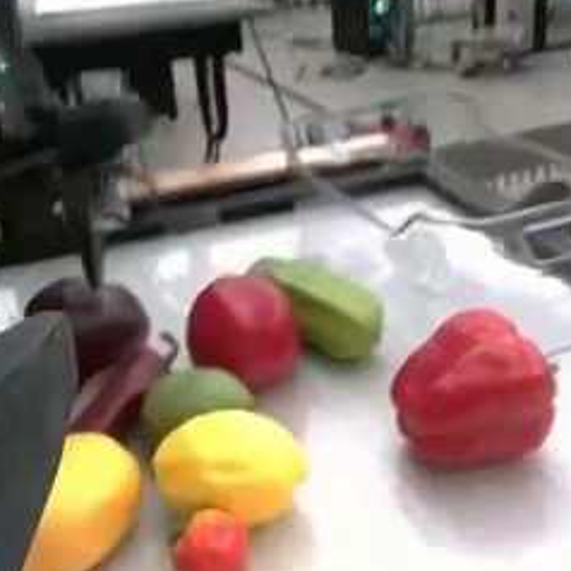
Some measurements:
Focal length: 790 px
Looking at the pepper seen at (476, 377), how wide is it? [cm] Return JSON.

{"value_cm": 7.6}

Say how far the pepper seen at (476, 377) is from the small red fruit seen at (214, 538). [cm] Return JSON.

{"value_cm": 14.2}

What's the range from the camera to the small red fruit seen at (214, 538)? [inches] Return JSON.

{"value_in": 12.9}

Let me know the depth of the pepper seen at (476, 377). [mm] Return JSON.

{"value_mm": 372}

